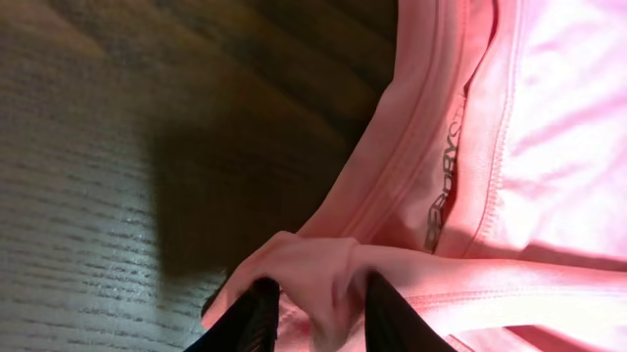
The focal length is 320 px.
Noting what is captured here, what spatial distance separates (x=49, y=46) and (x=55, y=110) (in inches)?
0.66

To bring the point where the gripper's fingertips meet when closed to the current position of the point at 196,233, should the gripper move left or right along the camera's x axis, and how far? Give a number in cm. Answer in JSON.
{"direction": "left", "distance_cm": 3.7}

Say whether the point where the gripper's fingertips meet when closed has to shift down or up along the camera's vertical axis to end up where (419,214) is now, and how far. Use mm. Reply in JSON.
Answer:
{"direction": "up", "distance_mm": 21}

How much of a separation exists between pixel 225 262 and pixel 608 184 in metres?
0.161

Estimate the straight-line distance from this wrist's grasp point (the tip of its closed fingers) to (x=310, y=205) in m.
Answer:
0.027

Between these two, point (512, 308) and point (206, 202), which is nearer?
point (206, 202)

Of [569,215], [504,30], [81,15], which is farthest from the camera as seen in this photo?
[569,215]

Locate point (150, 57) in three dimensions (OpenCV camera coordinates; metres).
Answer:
(-0.047, -0.034, 0.089)

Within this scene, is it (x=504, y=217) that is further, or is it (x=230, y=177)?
(x=504, y=217)

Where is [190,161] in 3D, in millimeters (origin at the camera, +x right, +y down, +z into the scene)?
(-38, -5, 96)

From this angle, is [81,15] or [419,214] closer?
[81,15]

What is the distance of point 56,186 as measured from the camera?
0.290 feet

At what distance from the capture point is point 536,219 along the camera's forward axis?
0.417ft

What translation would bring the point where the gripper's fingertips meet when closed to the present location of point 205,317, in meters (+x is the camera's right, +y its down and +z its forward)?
(-0.036, 0.013, 0.009)

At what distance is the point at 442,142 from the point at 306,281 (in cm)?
6.4

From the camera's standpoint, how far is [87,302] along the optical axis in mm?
95

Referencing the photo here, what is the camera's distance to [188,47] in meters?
0.091

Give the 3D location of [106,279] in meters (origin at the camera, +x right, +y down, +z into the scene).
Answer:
(-0.064, 0.031, 0.095)

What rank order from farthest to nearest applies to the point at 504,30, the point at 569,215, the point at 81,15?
the point at 569,215 > the point at 504,30 > the point at 81,15

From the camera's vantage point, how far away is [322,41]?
0.329ft

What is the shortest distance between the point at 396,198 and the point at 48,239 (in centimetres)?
10.5

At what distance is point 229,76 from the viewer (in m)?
0.095

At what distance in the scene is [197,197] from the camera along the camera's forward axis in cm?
9.8

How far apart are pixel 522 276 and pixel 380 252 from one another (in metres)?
0.064

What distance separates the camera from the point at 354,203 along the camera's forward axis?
104 mm

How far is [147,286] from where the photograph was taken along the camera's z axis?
0.099 meters

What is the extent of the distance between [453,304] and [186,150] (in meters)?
0.101
